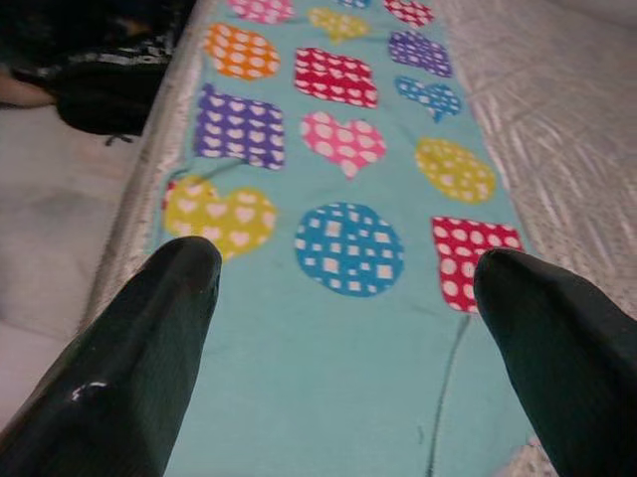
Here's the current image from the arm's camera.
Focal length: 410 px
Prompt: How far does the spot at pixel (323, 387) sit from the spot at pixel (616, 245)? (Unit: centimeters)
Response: I get 52.9 centimeters.

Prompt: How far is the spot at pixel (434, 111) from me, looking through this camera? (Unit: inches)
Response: Maybe 26.9 inches.

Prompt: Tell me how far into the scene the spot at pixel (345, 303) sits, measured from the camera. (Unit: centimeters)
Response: Maybe 42.3 centimeters.

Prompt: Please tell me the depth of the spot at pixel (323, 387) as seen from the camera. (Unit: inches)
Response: Its depth is about 14.3 inches.

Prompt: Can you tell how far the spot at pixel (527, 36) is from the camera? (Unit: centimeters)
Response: It's about 104.0 centimeters away.

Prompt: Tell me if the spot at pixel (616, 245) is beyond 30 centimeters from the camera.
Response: yes

